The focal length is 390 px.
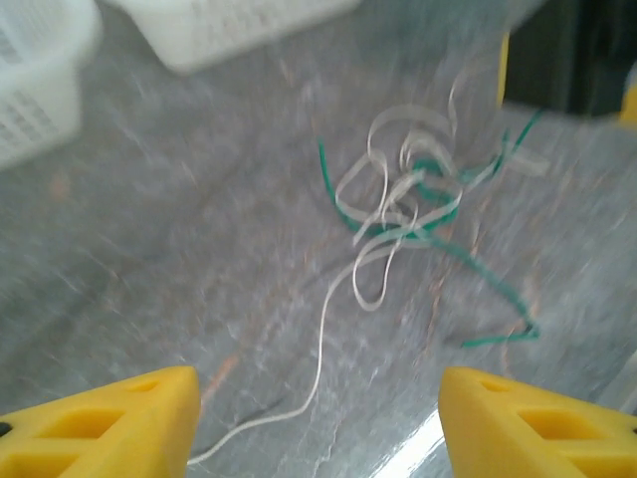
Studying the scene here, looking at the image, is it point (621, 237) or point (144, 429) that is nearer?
point (144, 429)

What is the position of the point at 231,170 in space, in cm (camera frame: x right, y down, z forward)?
(-6.2, -5.2, 29.4)

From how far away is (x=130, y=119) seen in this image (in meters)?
0.291

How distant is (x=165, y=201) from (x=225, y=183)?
44mm

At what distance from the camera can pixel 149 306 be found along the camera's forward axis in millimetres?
255

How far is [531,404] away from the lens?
71mm

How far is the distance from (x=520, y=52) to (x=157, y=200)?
0.778 feet

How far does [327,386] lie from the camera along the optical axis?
25.9 cm

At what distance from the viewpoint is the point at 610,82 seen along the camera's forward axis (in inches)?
6.35

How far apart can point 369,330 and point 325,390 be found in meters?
0.051

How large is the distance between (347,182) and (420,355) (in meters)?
0.139

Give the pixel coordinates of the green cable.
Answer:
(438,199)

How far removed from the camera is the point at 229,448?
23.8 centimetres

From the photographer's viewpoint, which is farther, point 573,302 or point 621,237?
point 621,237

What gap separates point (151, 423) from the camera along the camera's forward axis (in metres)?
0.070

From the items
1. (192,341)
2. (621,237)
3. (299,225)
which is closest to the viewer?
(192,341)

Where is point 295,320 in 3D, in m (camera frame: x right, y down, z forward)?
(-0.013, 0.055, 0.269)

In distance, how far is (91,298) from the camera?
0.819ft

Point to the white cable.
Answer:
[383, 214]
